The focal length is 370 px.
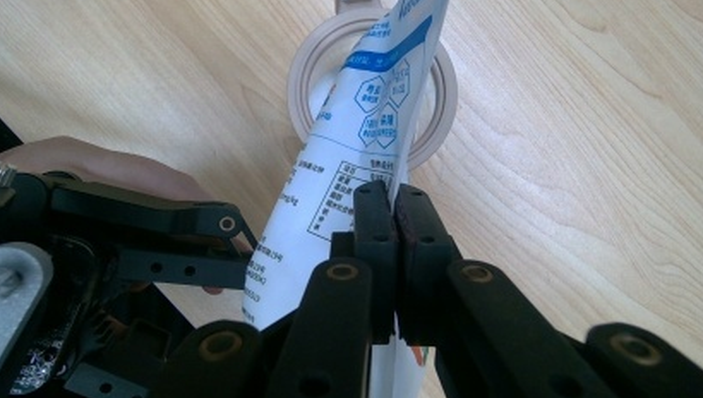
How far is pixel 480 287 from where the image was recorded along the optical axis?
2.70 inches

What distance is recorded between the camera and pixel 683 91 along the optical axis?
0.269 m

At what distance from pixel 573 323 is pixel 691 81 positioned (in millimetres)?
198

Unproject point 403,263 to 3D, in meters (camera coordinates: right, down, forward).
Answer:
(0.012, 0.014, 0.083)

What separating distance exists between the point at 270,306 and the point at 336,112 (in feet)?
0.251

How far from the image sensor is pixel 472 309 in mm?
62

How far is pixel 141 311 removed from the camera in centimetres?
28.4

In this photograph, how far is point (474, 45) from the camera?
26.3 centimetres

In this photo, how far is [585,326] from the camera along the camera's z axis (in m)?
0.275

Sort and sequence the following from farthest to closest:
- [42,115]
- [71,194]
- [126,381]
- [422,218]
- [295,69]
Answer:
[42,115] → [295,69] → [71,194] → [126,381] → [422,218]

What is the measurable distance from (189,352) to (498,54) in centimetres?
27.6

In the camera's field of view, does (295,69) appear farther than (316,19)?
No

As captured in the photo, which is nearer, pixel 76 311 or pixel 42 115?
pixel 76 311

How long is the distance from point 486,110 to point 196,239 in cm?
21.0

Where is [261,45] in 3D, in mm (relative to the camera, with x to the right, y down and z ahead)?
(-62, -107, 259)

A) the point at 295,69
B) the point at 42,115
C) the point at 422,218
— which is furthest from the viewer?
the point at 42,115

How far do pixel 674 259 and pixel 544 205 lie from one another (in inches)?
4.33

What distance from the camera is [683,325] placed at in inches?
10.90

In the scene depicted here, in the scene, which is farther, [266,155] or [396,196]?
[266,155]

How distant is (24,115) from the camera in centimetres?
25.7

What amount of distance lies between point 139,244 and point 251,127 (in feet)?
0.437

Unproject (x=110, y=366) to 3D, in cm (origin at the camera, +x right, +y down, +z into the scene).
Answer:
(-7.3, 5.1, 11.3)

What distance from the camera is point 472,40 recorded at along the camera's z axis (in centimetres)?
26.3
